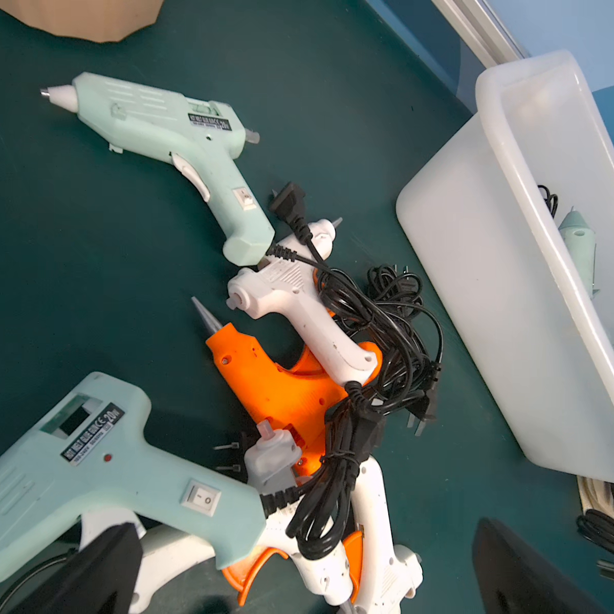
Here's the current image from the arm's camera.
Is the white glue gun at 277,288 aligned with the gripper to within 5 centimeters, going by the line the gripper points along?
A. No
B. Yes
-> B.
What's the sideways direction that gets the gripper clear of the solid orange glue gun at 287,397?
A. left
B. right
-> B.
If we drive the gripper forward 6 centimeters, do the fingertips stop short of the point where they'd be even with the solid orange glue gun at 287,397?
A. Yes
B. No
-> A.
in the photo, does the solid orange glue gun at 287,397 have to go down or up to get to the white glue gun at 277,288?
A. down
B. up
-> B.
